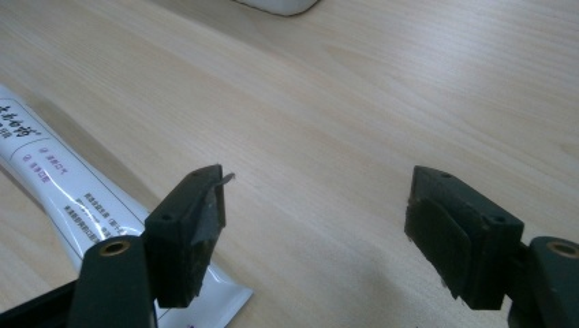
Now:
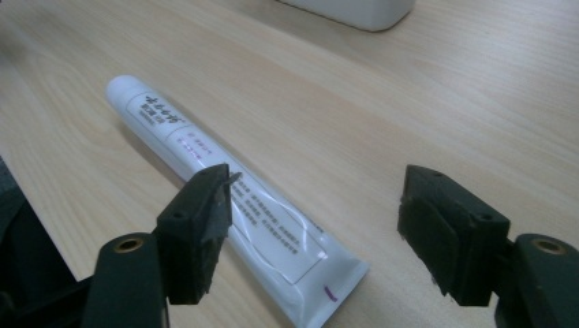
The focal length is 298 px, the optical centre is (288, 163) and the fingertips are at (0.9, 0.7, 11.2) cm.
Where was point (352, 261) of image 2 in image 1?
[234, 287]
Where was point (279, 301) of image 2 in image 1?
out of view
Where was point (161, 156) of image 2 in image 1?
[13, 177]
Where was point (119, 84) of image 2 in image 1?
out of view
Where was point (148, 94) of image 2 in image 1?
[1, 102]
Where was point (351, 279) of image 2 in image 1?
[230, 309]
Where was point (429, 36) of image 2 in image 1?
[345, 18]
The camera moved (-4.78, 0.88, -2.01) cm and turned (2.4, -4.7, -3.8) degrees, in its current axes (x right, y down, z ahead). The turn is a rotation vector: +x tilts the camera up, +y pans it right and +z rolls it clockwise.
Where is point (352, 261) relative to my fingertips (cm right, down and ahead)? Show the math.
Same point in image 1: (234, 287)
Lens distortion: small
Corrected for the turn = (234, 287) rotated by (-2.4, 4.7, 3.8) degrees = (250, 297)
Shift in x = 250 − 352 = -102 px
Pixels from centre = 250 − 288 = -38 px
Depth = (focal length × move right − pixels from centre × move ahead) ÷ shift = (298 × (-4.78) − (-38) × (-2.01)) ÷ (-102) = (-1424.44 − 76.38) ÷ (-102) = -1500.82 ÷ (-102) = 14.7 cm
Right of the camera = (x − centre x) × depth ÷ focal length = (352 − 288) × 14.7 ÷ 298 = 3.2 cm
Down from the camera = (y − centre y) × depth ÷ focal length = (261 − 163) × 14.7 ÷ 298 = 4.8 cm
From the fingertips = (right, down, depth) − fingertips = (3.2, 4.8, 14.7) − (0.9, 0.7, 11.2) = (2.3, 4.1, 3.5) cm
Between the fingers? no
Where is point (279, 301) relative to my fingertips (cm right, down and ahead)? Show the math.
Same point in image 1: out of view, so can't triangulate
Depth ≈ 13.0 cm
Right of the camera = (x − centre x) × depth ÷ focal length = (279 − 288) × 13.0 ÷ 298 = -0.4 cm
Down from the camera = (y − centre y) × depth ÷ focal length = (301 − 163) × 13.0 ÷ 298 = 6.0 cm
From the fingertips = (right, down, depth) − fingertips = (-0.4, 6.0, 13.0) − (0.9, 0.7, 11.2) = (-1.3, 5.3, 1.8) cm
Between the fingers? no
